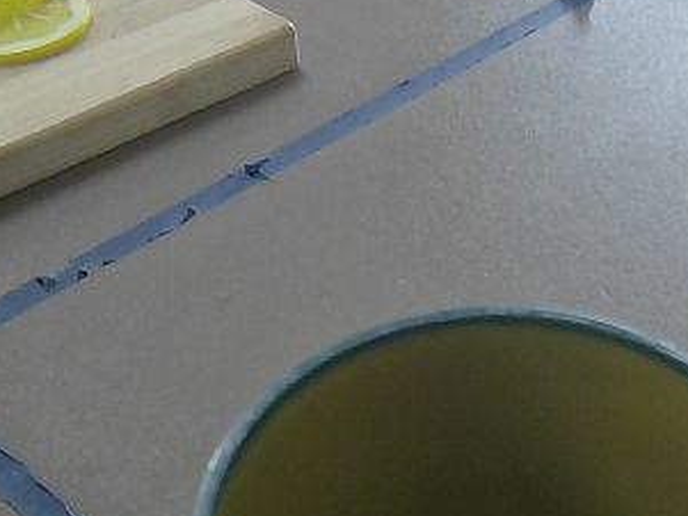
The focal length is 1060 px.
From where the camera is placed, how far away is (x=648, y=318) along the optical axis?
0.986 feet

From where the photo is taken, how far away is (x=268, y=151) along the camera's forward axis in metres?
0.371

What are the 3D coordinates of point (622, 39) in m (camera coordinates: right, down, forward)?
(0.111, -0.087, 0.427)

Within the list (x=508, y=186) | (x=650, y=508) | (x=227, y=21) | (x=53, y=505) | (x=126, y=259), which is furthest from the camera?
(x=227, y=21)

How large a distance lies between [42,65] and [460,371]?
266 millimetres

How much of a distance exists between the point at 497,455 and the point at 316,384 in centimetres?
3.9

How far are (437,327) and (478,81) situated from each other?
10.16 inches

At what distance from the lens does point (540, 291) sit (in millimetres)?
311

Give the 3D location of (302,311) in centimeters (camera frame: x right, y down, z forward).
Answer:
(-1.2, 1.5, 30.8)

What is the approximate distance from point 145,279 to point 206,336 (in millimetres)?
32

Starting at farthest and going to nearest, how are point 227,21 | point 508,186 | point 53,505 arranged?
point 227,21, point 508,186, point 53,505

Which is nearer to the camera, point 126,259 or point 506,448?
point 506,448

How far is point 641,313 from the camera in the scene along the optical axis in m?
0.302

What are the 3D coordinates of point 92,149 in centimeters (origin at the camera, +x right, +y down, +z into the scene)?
(-8.2, -3.5, 36.8)

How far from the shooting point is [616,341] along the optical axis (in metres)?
0.156

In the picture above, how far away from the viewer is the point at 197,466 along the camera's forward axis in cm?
26.5

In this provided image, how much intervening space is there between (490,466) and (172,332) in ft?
0.478

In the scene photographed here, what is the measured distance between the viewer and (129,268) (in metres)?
0.326

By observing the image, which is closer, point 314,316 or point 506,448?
point 506,448

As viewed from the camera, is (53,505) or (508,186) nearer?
(53,505)

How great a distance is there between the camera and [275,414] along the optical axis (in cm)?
15.0

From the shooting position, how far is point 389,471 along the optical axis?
17.4 cm

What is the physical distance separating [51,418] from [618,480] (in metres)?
0.162
